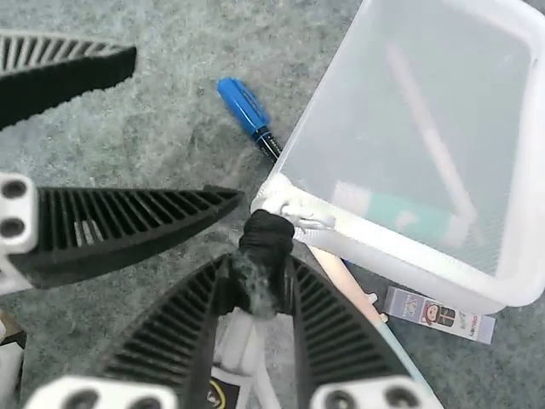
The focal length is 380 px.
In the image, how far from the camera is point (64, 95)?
0.138 metres

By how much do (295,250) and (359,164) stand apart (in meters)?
0.069

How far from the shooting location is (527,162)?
0.248 m

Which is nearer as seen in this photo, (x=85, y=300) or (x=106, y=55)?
(x=106, y=55)

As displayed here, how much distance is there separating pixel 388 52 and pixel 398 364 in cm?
22.9

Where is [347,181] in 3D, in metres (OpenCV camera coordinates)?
(0.043, -0.015, 0.243)

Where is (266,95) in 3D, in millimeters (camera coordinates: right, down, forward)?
(-10, -74, 257)

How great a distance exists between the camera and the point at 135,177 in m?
0.247

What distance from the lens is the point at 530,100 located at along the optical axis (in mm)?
257

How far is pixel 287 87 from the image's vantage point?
0.848ft

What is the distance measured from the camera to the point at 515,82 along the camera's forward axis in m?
0.260

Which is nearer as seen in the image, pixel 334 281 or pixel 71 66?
pixel 71 66

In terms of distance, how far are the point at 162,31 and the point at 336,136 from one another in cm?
14.2

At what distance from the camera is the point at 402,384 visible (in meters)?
0.076

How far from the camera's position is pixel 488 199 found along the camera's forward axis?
0.243 meters

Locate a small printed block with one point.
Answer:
[435,314]

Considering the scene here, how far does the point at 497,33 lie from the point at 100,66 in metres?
0.260

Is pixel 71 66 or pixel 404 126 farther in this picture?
pixel 404 126
